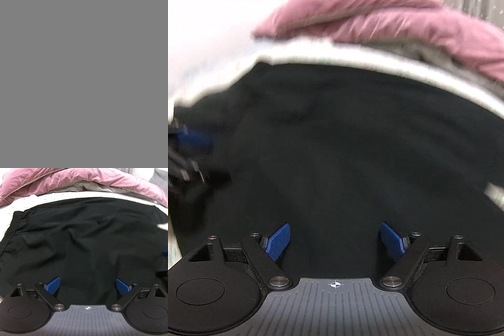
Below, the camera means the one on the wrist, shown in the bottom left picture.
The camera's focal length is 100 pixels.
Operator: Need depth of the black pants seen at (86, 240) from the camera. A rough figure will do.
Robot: 17 cm
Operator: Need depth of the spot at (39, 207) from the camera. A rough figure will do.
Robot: 28 cm
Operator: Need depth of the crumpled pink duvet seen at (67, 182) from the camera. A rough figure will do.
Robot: 47 cm
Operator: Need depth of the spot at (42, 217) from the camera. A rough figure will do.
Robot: 24 cm
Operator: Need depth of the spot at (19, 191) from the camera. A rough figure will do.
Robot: 43 cm
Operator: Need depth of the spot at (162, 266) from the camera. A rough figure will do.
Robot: 14 cm
